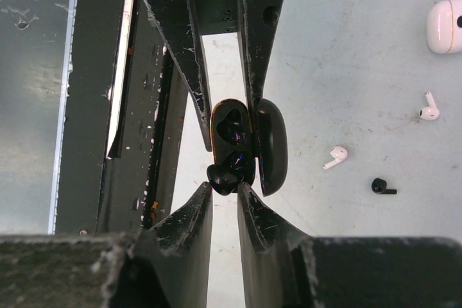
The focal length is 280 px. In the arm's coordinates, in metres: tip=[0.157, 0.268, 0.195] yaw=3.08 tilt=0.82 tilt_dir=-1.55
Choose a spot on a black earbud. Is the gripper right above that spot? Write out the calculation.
Black earbud: pixel (224, 178)
Where the gripper would land: (224, 186)
Offset right in the picture ≈ 0.000 m
Offset up in the picture ≈ 0.004 m
Picture right, in the arm's axes = (cos(yaw), sin(yaw)) = (cos(3.08), sin(3.08)) = (-0.998, 0.062)
Picture up, in the arm's axes = (-sin(yaw), cos(yaw)) = (-0.062, -0.998)
Move = offset right × picture right + offset up × picture up = 0.000 × (-0.998, 0.062) + 0.004 × (-0.062, -0.998) = (0.000, -0.004) m
Goal = tip + move = (0.157, 0.268) + (0.000, -0.004) = (0.157, 0.264) m
Distance to move = √(0.000² + (-0.004)²) = 0.004 m
Lined up (within 0.02 m)? 0.004 < 0.02, so yes
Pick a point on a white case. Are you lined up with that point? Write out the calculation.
White case: pixel (452, 24)
Where the gripper would land: (224, 186)
Offset right in the picture ≈ 0.218 m
Offset up in the picture ≈ 0.140 m
Picture right, in the arm's axes = (cos(yaw), sin(yaw)) = (cos(3.08), sin(3.08)) = (-0.998, 0.062)
Picture up, in the arm's axes = (-sin(yaw), cos(yaw)) = (-0.062, -0.998)
Move = offset right × picture right + offset up × picture up = 0.218 × (-0.998, 0.062) + 0.140 × (-0.062, -0.998) = (-0.226, -0.126) m
Goal = tip + move = (0.157, 0.268) + (-0.226, -0.126) = (-0.069, 0.142) m
Distance to move = √((-0.226)² + (-0.126)²) = 0.259 m
Lined up (within 0.02 m)? 0.259 ≥ 0.02, so no
